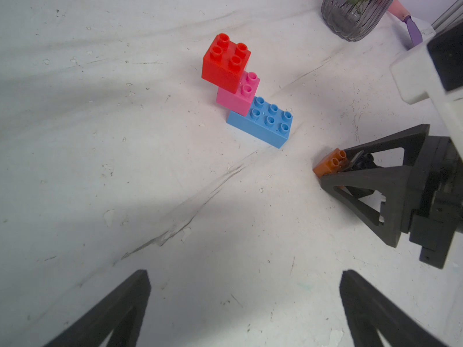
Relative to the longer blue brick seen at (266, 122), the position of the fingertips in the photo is lower.
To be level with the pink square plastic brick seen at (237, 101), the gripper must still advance 4.7 inches.
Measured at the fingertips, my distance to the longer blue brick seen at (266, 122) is 5.4 inches.
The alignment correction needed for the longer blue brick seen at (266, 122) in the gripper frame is 0.7 inches right and 1.6 inches up.
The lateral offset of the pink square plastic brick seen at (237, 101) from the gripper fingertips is 0.3 inches left.
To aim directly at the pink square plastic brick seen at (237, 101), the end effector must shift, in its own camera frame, up.
